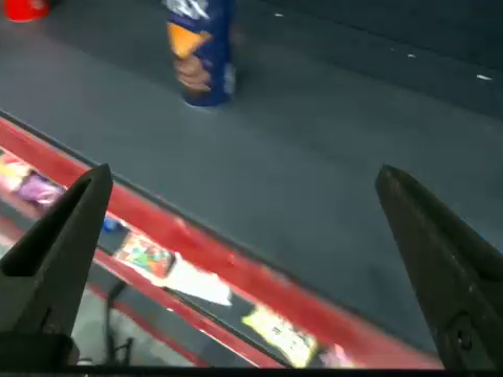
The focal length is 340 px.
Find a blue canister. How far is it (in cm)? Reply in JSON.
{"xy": [199, 22], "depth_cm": 31.4}
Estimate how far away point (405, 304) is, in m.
0.277
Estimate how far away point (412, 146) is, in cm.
37.3
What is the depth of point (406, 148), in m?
0.371
